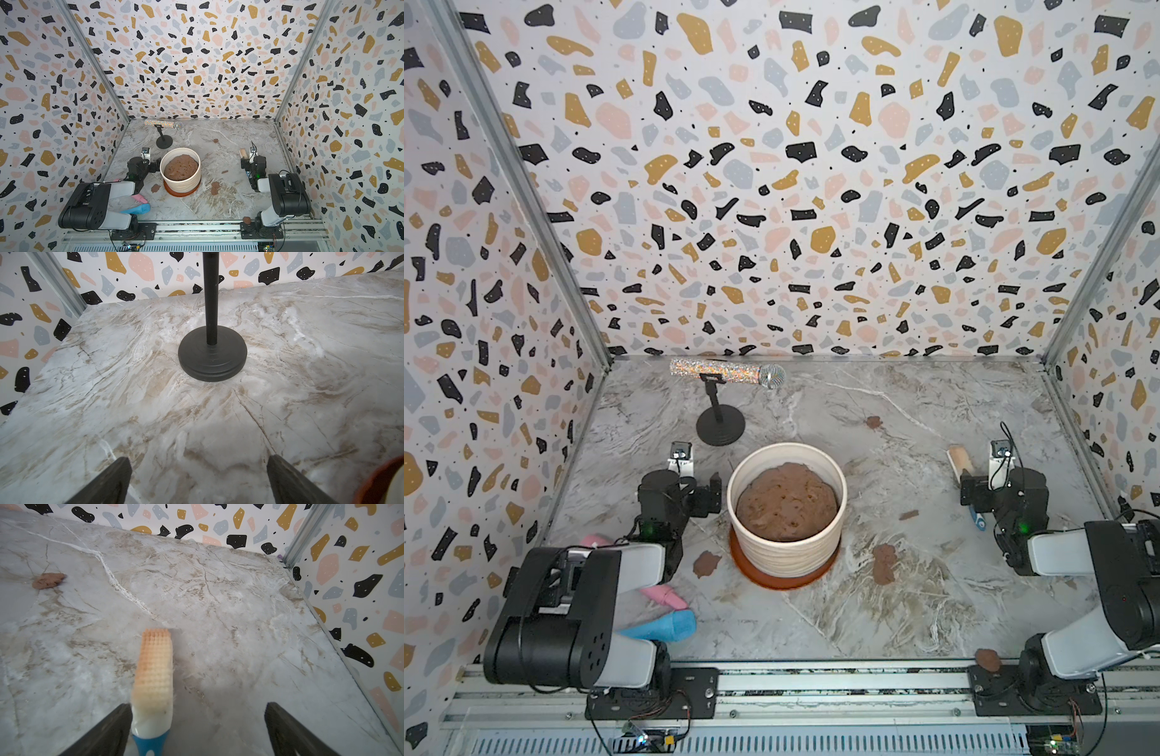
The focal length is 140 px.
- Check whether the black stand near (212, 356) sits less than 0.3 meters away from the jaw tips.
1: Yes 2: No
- 1
